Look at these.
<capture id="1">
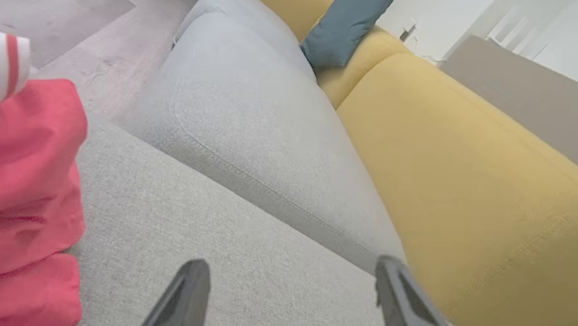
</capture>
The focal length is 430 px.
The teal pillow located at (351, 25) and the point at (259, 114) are 126.3 centimetres apart.
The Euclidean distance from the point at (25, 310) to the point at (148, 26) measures 216.0 centimetres.
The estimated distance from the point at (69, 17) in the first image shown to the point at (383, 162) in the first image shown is 123.0 centimetres.
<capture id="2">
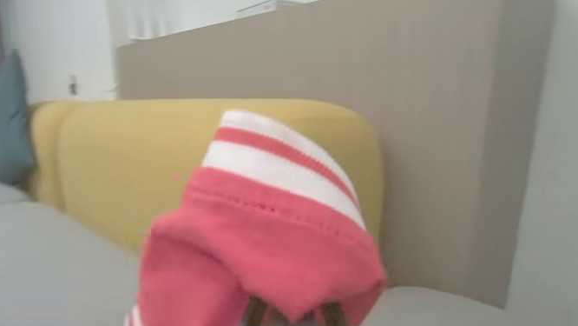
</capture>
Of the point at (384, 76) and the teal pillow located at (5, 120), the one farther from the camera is the teal pillow located at (5, 120).
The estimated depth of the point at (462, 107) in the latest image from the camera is 75.4 centimetres.
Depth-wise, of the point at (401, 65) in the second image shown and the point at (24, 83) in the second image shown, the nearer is the point at (401, 65) in the second image shown.
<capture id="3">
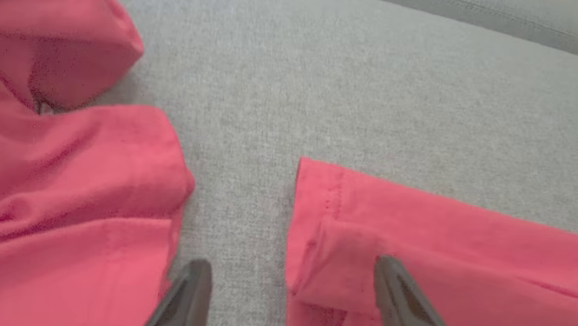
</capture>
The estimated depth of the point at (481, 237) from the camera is 16.6 centimetres.
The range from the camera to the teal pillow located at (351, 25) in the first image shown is 193.4 centimetres.
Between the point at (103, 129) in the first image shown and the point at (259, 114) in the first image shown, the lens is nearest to the point at (103, 129) in the first image shown.
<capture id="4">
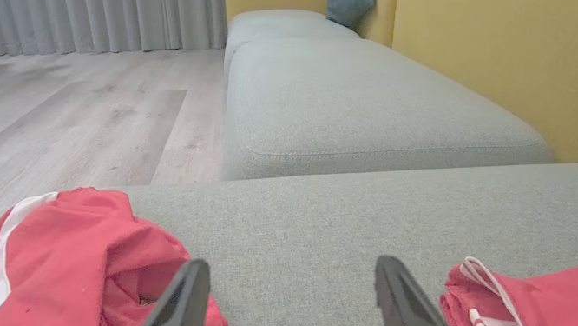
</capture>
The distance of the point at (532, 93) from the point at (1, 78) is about 310.3 centimetres.
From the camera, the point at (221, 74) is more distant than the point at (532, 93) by 198.9 centimetres.
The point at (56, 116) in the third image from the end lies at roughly 155.4 centimetres from the camera.
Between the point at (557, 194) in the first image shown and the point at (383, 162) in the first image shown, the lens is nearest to the point at (557, 194) in the first image shown.
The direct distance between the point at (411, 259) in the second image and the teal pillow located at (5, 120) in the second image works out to 156.9 centimetres.
